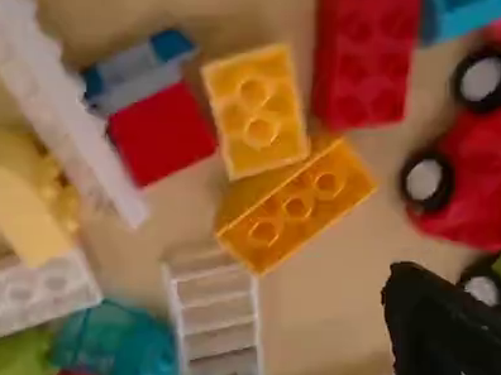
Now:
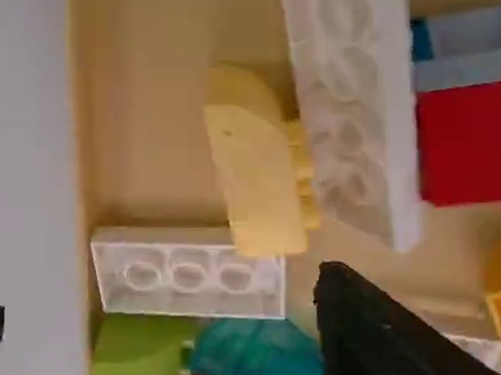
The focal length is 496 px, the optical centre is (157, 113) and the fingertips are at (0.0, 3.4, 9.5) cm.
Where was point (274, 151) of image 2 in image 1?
[17, 186]
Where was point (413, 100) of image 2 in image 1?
[102, 122]
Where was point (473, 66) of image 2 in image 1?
[133, 87]
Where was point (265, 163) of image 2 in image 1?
[13, 197]
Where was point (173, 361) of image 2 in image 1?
[38, 365]
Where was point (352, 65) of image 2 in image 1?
[49, 111]
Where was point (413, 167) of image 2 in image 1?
[123, 165]
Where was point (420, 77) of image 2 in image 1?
[103, 105]
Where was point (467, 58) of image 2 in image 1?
[127, 84]
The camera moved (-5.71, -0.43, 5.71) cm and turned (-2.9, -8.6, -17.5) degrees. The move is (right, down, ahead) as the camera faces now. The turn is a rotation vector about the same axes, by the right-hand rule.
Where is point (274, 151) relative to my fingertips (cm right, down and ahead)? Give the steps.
Same point in image 1: (17, 186)
Lens distortion: small
Without the rotation = (17, 186) rotated by (2.9, 8.6, 17.5) degrees = (83, 126)
Parallax in x = 83 - 274 = -191 px
Pixels from centre = 83 - 157 = -74 px
Depth = (focal length * move right - pixels from centre * move ahead) / parallax = (496 * (-5.71) - (-74) * 5.71) / (-191) = (-2832.16 - (-422.54)) / (-191) = -2409.62 / (-191) = 12.6 cm
Right of the camera = (x - centre x) * depth / focal length = (274 - 157) * 12.6 / 496 = 3.0 cm
Down from the camera = (y - centre y) * depth / focal length = (151 - 113) * 12.6 / 496 = 1.0 cm
From the fingertips = (right, down, depth) - fingertips = (3.0, 1.0, 12.6) - (0.0, 3.4, 9.5) = (3.0, -2.4, 3.1) cm
Between the fingers? no
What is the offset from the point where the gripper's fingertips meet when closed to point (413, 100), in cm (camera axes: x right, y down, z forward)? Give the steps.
Same point in image 1: (102, 122)
Lens distortion: small
Without the rotation = (102, 122) rotated by (2.9, 8.6, 17.5) degrees = (179, 92)
Parallax in x = 179 - 413 = -234 px
Pixels from centre = 179 - 157 = 22 px
Depth = (focal length * move right - pixels from centre * move ahead) / parallax = (496 * (-5.71) - 22 * 5.71) / (-234) = (-2832.16 - 125.62) / (-234) = -2957.78 / (-234) = 12.6 cm
Right of the camera = (x - centre x) * depth / focal length = (413 - 157) * 12.6 / 496 = 6.5 cm
Down from the camera = (y - centre y) * depth / focal length = (100 - 113) * 12.6 / 496 = -0.3 cm
From the fingertips = (right, down, depth) - fingertips = (6.5, -0.3, 12.6) - (0.0, 3.4, 9.5) = (6.5, -3.7, 3.1) cm
Between the fingers? no
